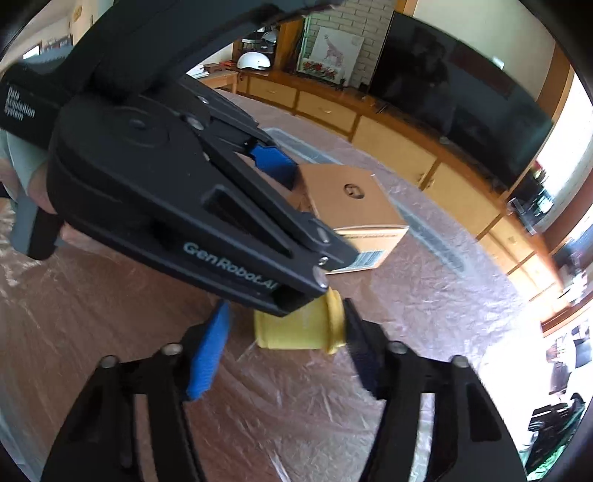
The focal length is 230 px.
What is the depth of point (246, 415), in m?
0.097
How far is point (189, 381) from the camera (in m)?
0.058
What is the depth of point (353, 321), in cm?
9.4
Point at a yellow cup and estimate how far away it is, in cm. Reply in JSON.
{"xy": [296, 329], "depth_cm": 10.1}
